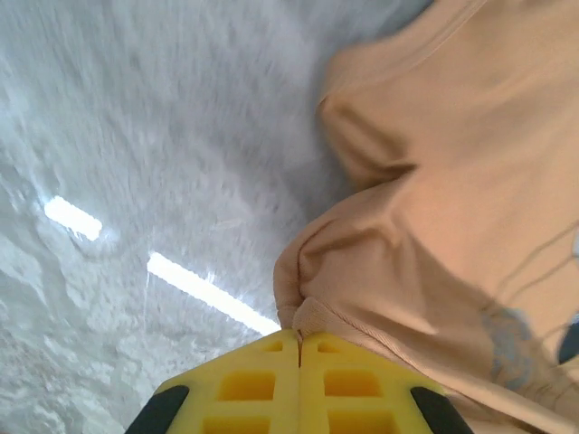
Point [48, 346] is 0.0 cm above the table.
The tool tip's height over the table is 5.9 cm.
